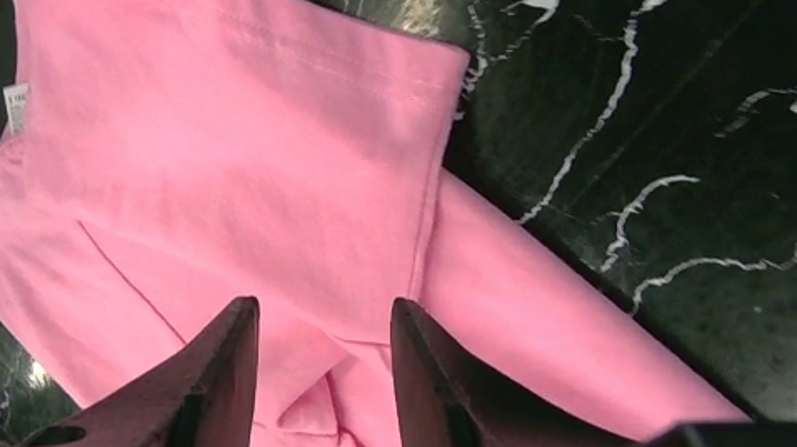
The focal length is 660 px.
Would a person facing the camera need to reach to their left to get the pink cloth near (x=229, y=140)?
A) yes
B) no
B)
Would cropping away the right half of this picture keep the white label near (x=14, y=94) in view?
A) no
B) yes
B)
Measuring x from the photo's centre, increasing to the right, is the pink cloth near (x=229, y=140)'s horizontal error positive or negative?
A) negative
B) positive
A)
